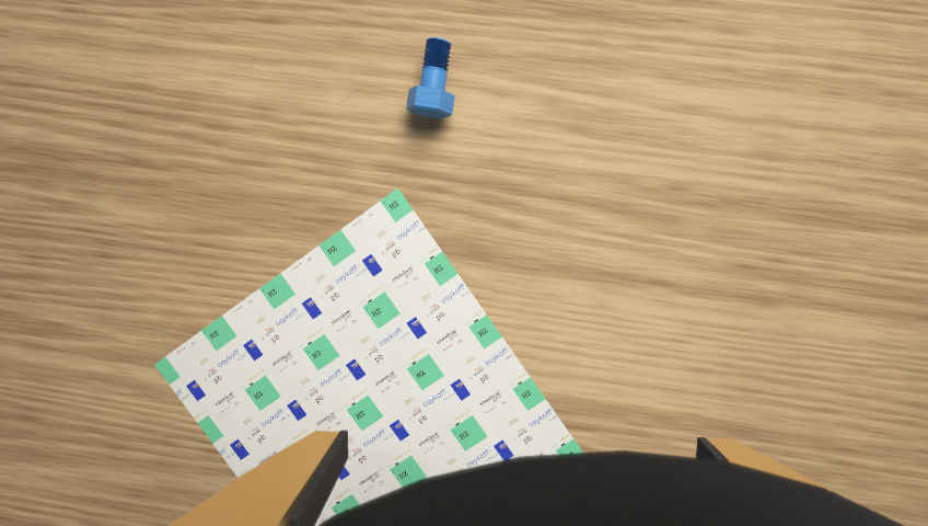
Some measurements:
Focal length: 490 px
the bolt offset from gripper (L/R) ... left 0.038 metres
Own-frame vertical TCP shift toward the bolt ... up
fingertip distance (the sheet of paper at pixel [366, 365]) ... 0.234 metres
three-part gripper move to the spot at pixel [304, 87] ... left 0.123 metres, up 0.127 metres, forward 0.220 metres
